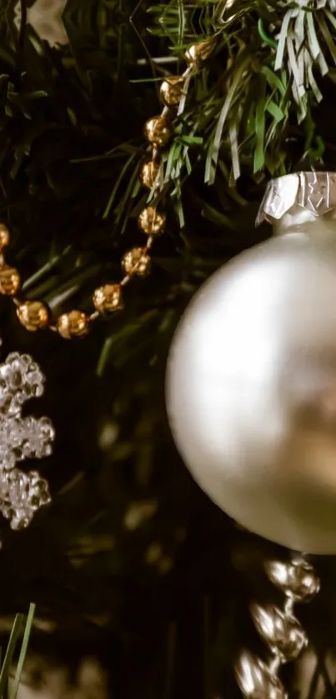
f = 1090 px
Relative to the camera, the silver bead at (x=279, y=631) sits at a depth of 19.5 cm.
Straight-line distance, the silver bead at (x=279, y=631) to the spot at pixel (x=32, y=439): 5.6 cm.
Between the spot at pixel (x=22, y=384) and the spot at pixel (x=217, y=529), the distance is 4.7 cm.
The camera sees the spot at pixel (x=217, y=529) at a depth of 20.6 cm.
Along the camera's viewing axis, the spot at pixel (x=22, y=384) is 19.2 cm out.
Between the spot at pixel (x=32, y=439) and the spot at pixel (x=206, y=418), the one that lies farther from the camera is the spot at pixel (x=32, y=439).
